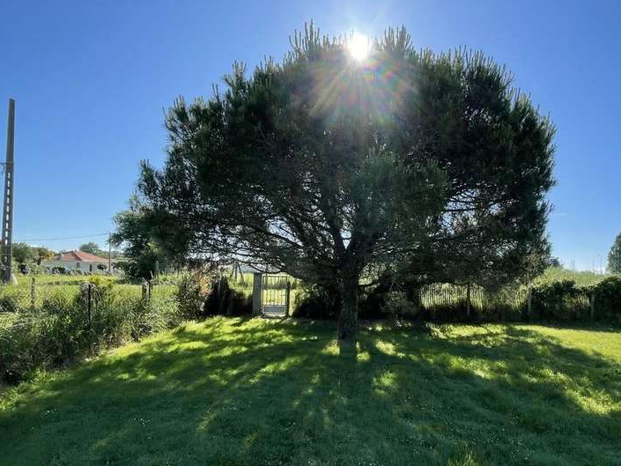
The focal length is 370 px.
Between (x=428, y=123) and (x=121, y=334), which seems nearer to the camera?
(x=428, y=123)

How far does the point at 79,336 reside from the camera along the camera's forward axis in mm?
8099

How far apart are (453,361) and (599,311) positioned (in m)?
9.76

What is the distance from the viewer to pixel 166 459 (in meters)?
3.38

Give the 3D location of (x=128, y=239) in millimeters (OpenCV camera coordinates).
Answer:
(-11442, 570, 26458)

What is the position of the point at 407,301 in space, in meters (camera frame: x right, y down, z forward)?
(3.41, 2.38, 12.33)

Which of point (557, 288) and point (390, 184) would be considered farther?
point (557, 288)

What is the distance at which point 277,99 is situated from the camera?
25.7 ft

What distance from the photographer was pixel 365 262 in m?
8.70

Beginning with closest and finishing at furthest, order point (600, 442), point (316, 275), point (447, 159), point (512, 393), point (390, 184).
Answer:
1. point (600, 442)
2. point (512, 393)
3. point (390, 184)
4. point (447, 159)
5. point (316, 275)

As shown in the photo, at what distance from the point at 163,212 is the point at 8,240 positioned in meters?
8.81

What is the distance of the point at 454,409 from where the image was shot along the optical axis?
4399mm

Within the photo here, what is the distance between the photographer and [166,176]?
9363 millimetres

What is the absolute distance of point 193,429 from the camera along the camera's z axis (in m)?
4.06

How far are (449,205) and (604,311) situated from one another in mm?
9399

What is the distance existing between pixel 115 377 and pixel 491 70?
9540mm

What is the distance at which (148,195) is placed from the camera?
964 centimetres

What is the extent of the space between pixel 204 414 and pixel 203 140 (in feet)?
17.7

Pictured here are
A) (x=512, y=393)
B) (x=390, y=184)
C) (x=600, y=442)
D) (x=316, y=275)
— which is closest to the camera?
(x=600, y=442)

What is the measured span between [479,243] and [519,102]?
3.41 m

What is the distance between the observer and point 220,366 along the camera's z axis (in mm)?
6980

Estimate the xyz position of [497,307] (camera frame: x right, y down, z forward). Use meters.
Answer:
(6.98, 2.76, 12.74)
